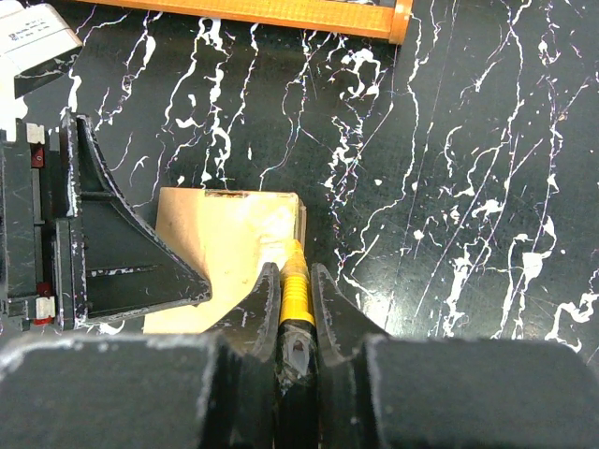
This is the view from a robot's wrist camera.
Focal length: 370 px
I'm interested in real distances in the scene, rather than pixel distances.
Between pixel (507, 49) and pixel (230, 148), what's the distance?

approximately 227 millimeters

What's the camera's distance to pixel (230, 148)?

approximately 292 millimeters

What's the depth to pixel (512, 98)?

approximately 272 millimeters

